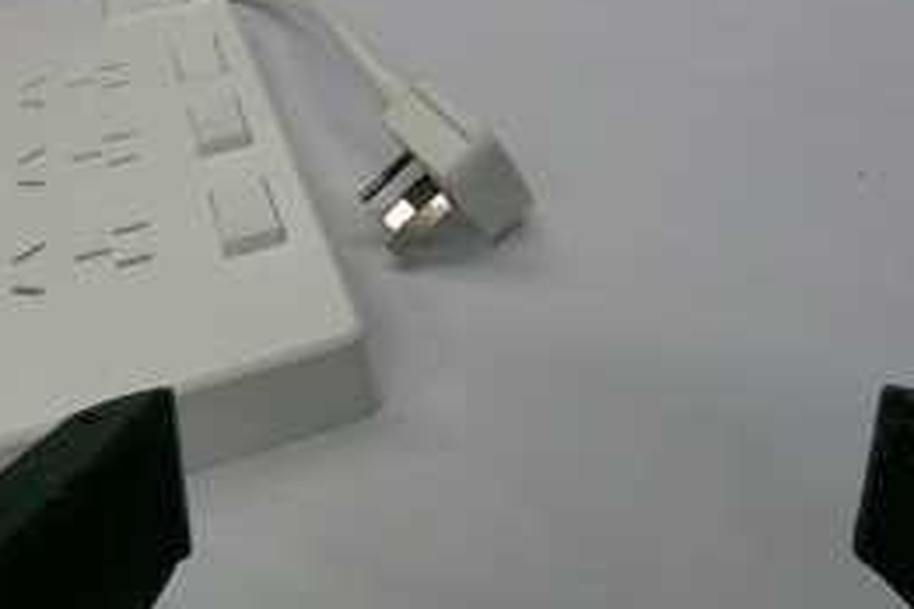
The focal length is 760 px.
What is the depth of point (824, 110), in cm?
24.0
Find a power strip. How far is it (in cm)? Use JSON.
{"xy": [138, 274], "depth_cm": 16.7}
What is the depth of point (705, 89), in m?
0.253
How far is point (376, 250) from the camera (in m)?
0.207
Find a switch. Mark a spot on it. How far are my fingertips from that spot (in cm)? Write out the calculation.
Where the fingertips would meet: pixel (510, 411), depth: about 11.2 cm
Switch: pixel (246, 218), depth: about 17.6 cm
Ahead = object depth - fingertip depth = 17.6 - 11.2 = 6.4 cm
Right of the fingertips: about -5.6 cm
Down from the fingertips: about -4.1 cm
Distance = sqrt(ahead^2 + right^2 + down^2) = sqrt(6.4^2 + (-5.6)^2 + (-4.1)^2) = 9.4 cm
